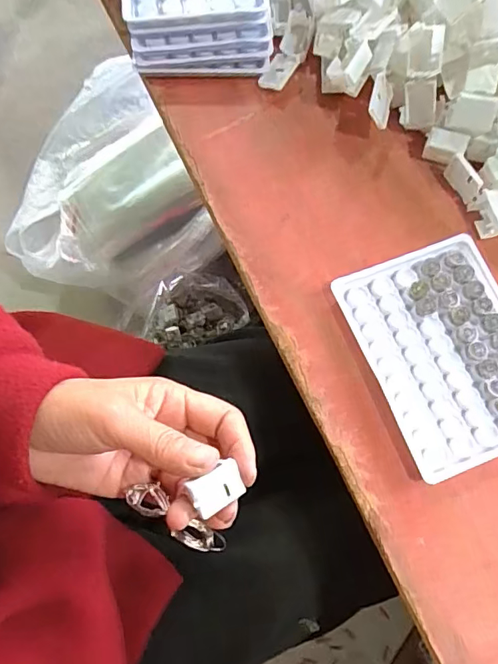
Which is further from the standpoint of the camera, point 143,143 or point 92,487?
point 143,143

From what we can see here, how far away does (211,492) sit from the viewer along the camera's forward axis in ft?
0.750

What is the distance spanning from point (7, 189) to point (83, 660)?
3.023 feet

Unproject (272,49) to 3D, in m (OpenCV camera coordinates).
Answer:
(0.017, -0.187, 0.356)

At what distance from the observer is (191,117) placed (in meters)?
0.356

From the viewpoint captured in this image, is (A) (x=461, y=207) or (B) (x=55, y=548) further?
(A) (x=461, y=207)

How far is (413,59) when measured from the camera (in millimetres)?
319

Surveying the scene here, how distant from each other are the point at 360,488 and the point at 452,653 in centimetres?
9.3

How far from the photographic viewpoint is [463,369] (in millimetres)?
281

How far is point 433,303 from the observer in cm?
29.1

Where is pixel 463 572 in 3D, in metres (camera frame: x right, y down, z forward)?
(0.113, 0.128, 0.241)

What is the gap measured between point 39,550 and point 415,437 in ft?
0.780

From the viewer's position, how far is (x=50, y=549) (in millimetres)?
294

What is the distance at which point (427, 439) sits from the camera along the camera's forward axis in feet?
0.872

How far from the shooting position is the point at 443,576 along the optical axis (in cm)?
24.0

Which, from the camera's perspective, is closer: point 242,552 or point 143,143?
point 242,552

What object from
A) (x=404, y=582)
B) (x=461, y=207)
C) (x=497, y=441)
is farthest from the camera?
(x=461, y=207)

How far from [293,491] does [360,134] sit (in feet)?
0.820

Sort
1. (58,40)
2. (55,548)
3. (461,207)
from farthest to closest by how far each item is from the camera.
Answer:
(58,40), (461,207), (55,548)

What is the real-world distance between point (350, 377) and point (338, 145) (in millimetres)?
163

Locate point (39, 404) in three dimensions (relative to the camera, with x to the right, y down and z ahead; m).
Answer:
(-0.104, 0.038, 0.244)

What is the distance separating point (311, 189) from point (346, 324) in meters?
0.094

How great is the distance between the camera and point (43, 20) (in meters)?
1.113
